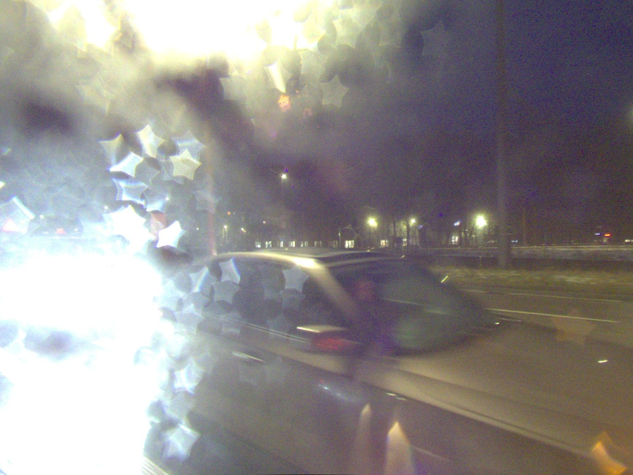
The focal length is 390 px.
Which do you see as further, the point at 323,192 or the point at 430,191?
the point at 323,192

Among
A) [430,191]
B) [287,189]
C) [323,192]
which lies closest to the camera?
[430,191]

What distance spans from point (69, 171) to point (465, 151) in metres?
50.5

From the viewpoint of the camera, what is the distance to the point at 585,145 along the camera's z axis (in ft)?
156

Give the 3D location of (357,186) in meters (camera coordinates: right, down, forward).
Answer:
(6.77, -8.16, 65.13)

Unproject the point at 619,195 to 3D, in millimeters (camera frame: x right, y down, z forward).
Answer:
(33937, -4579, 44811)

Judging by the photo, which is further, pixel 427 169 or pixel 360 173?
pixel 360 173

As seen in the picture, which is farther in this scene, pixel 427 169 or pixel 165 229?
pixel 427 169

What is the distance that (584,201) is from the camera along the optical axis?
4398cm

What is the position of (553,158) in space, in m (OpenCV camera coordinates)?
(27.68, -8.90, 46.67)

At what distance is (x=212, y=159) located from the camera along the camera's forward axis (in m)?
8.20

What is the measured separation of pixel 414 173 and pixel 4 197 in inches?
1824

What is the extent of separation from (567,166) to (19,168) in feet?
166

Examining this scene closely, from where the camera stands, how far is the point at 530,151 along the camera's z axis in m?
47.6

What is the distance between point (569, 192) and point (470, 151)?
13.0m

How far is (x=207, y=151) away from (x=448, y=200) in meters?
46.7

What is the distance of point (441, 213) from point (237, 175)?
3589cm

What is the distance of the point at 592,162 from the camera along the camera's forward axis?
1857 inches

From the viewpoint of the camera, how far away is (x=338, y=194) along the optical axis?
2580 inches

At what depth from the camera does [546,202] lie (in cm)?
4504

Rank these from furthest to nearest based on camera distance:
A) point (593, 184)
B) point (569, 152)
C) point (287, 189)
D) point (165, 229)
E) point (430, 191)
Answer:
point (287, 189), point (430, 191), point (593, 184), point (569, 152), point (165, 229)

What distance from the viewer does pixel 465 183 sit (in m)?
53.1

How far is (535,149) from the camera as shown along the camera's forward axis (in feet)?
134
